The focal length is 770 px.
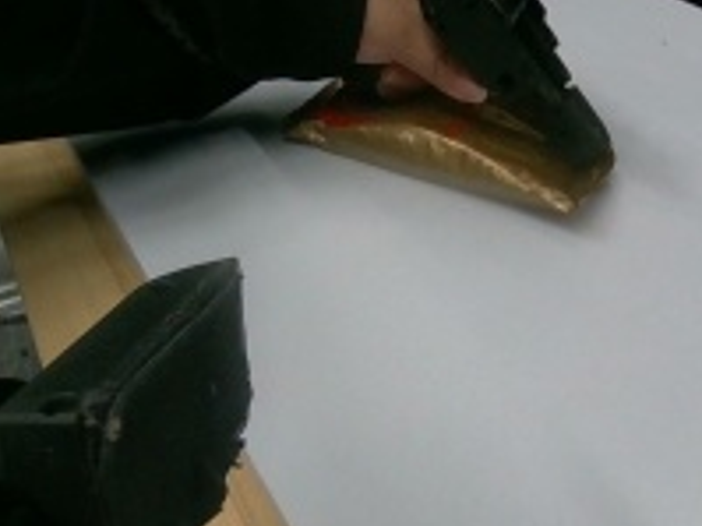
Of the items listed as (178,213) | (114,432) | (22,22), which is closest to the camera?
(114,432)

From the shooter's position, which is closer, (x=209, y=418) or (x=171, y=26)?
(x=209, y=418)

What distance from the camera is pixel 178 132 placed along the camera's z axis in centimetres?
48.9

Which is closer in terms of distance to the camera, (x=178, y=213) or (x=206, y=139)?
(x=178, y=213)

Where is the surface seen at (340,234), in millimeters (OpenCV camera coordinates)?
(-4, -14, 396)

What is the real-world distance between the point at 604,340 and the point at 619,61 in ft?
0.965

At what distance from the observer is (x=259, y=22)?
389 millimetres

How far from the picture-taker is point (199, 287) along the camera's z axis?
0.288 ft

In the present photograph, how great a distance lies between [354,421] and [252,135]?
23.7 centimetres

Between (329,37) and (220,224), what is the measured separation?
0.364ft

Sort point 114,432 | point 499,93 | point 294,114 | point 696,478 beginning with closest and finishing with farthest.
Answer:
point 114,432
point 696,478
point 499,93
point 294,114

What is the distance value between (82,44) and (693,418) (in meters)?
0.310

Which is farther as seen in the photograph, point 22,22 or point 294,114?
point 294,114

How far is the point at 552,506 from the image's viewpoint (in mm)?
261

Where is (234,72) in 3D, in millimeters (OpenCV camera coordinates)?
(-58, -97, 405)

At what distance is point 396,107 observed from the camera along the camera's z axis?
0.442m

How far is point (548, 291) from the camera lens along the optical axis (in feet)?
1.148

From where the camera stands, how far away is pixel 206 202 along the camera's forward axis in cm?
42.7

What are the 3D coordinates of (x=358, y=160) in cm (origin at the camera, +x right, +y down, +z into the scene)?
(0.6, -5.9, 45.0)

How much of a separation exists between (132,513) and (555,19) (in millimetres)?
607

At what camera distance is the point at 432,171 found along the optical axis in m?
0.420

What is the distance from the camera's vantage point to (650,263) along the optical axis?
360 millimetres

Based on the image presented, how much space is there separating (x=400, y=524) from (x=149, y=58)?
251 millimetres
